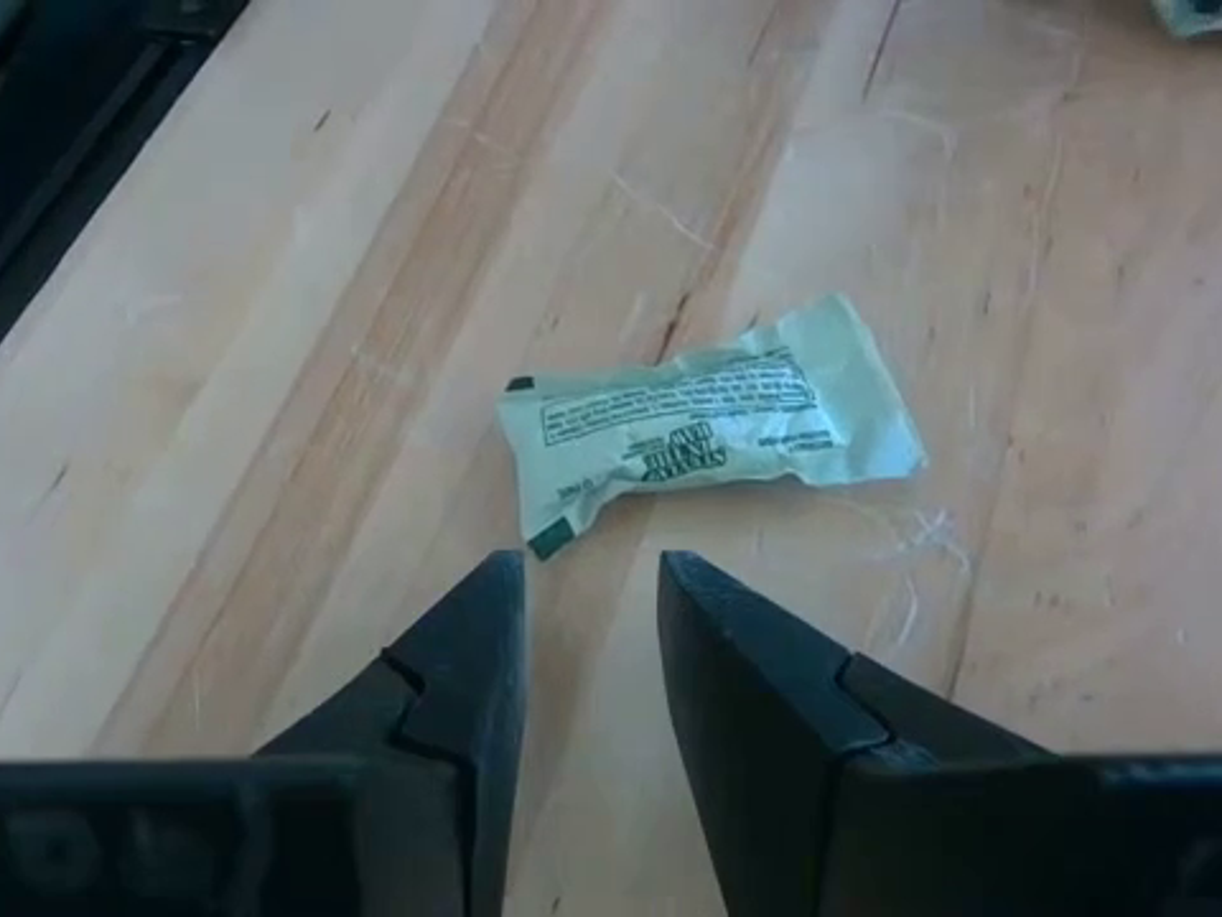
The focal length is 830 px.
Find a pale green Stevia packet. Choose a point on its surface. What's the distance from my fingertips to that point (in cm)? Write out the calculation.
Where the fingertips would meet: pixel (610, 596), depth ≈ 10.9 cm
Pale green Stevia packet: pixel (770, 406), depth ≈ 12.1 cm
Forward = object depth − fingertip depth = 12.1 − 10.9 = 1.2 cm
Right of the fingertips ≈ 2.5 cm
Down from the fingertips ≈ -2.6 cm
Distance = √(forward² + right² + down²) = √(1.2² + 2.5² + (-2.6)²) = 3.8 cm
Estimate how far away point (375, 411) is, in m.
0.144
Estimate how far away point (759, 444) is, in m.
0.118
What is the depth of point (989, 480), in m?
0.117
